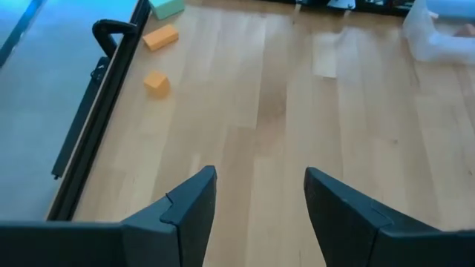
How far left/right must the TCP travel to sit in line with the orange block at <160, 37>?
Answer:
16.5 centimetres left
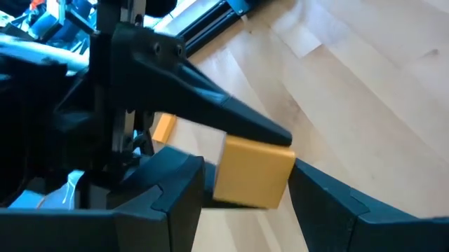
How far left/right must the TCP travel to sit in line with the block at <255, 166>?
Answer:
0.4 centimetres right
